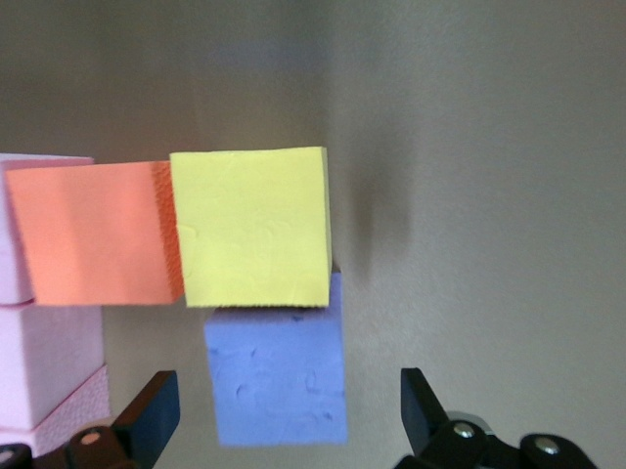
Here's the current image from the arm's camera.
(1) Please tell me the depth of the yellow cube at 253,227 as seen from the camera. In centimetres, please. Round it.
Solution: approximately 15 cm
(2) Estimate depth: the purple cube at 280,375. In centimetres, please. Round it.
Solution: approximately 16 cm
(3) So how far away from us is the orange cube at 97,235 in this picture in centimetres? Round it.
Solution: approximately 15 cm
